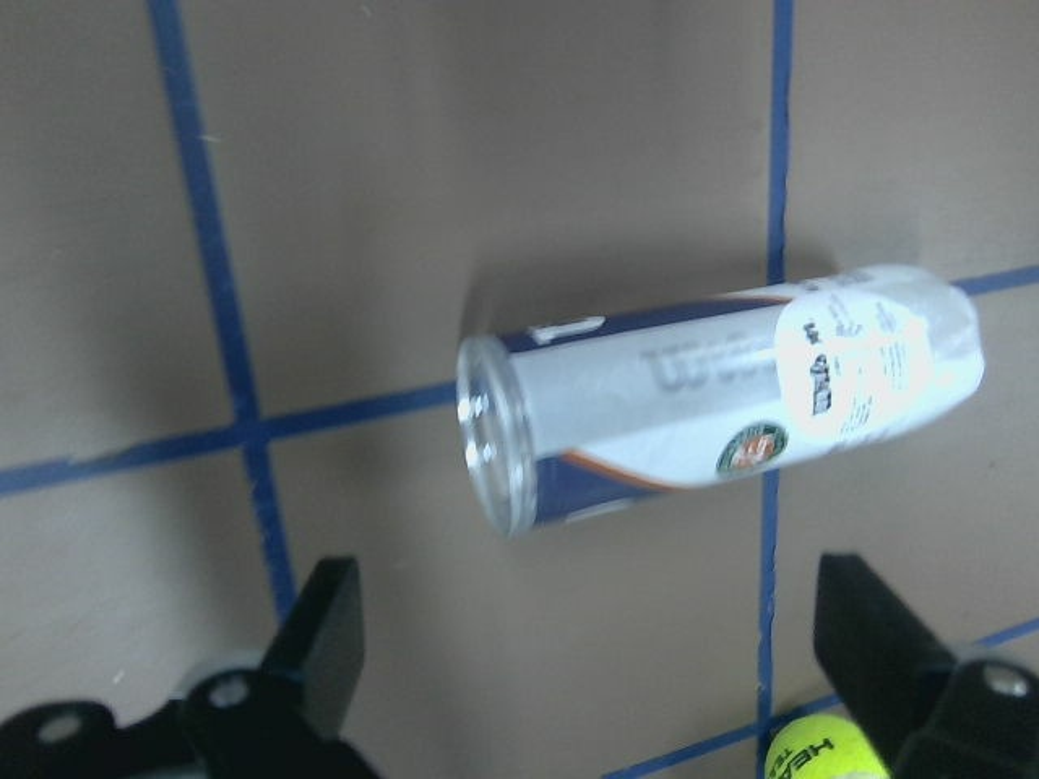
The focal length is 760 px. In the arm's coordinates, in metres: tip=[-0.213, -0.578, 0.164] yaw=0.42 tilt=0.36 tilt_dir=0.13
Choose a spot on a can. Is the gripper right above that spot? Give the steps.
Can: pixel (590, 414)
Where the gripper would land: (427, 363)
Error right in the picture ≈ 0.043 m
Error up in the picture ≈ -0.005 m
Picture right, in the arm's axes = (cos(yaw), sin(yaw)) = (cos(0.42), sin(0.42)) = (0.913, 0.408)
Picture up, in the arm's axes = (-sin(yaw), cos(yaw)) = (-0.408, 0.913)
Move = error right × picture right + error up × picture up = 0.043 × (0.913, 0.408) + (-0.005) × (-0.408, 0.913) = (0.041, 0.013) m
Goal = tip + move = (-0.213, -0.578) + (0.041, 0.013) = (-0.172, -0.565) m
Length of the move = √(0.041² + 0.013²) = 0.043 m
Lined up (within 0.02 m)? 0.043 ≥ 0.02, so no
